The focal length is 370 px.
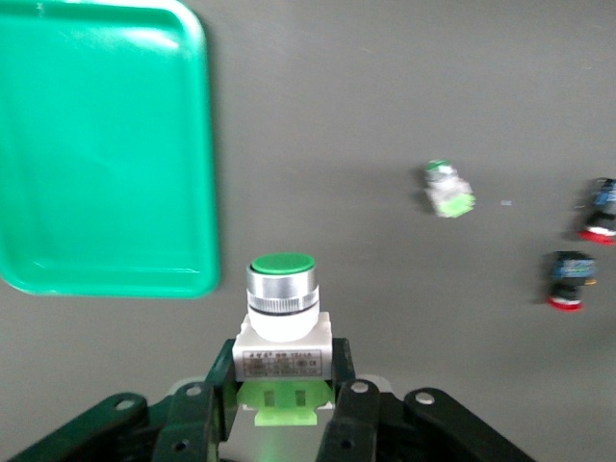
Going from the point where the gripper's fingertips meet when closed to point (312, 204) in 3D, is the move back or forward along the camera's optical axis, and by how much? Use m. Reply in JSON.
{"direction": "forward", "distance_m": 0.293}

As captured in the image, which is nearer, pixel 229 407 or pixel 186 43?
pixel 229 407

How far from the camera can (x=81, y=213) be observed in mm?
453

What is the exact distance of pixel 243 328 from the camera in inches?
6.20

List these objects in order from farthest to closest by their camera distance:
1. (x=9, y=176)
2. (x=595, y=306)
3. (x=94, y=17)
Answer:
(x=595, y=306) → (x=9, y=176) → (x=94, y=17)

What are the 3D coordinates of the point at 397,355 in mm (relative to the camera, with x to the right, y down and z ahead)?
(129, 178, 550)

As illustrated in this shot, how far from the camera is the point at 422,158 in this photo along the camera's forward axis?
439 mm

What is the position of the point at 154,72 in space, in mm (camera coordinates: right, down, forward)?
(-167, -174, 396)

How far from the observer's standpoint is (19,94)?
1.313ft

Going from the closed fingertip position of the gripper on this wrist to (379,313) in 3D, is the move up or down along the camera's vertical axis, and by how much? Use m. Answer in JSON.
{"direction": "down", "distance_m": 0.047}

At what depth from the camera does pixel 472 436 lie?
9.3 cm

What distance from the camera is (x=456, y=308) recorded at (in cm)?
52.0

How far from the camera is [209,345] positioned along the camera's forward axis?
53.4 centimetres

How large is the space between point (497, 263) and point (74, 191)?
54.1 centimetres

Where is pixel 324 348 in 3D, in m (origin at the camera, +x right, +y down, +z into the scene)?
(0.005, 0.044, 0.143)

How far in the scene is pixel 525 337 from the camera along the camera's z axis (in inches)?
21.37

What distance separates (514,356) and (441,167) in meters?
0.330

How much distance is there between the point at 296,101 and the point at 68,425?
1.224 ft

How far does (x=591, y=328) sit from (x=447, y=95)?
0.410 meters

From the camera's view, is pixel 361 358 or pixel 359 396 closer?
pixel 359 396

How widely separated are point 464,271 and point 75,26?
531mm

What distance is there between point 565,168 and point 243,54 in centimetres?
39.9

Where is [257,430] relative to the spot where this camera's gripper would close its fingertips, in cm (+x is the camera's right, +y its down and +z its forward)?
(-7.6, 25.5, 43.7)

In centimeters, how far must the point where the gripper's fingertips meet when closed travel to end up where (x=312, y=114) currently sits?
32.1

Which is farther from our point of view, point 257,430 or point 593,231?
point 257,430

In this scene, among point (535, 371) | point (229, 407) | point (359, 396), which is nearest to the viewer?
point (359, 396)

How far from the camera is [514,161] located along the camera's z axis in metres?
0.443
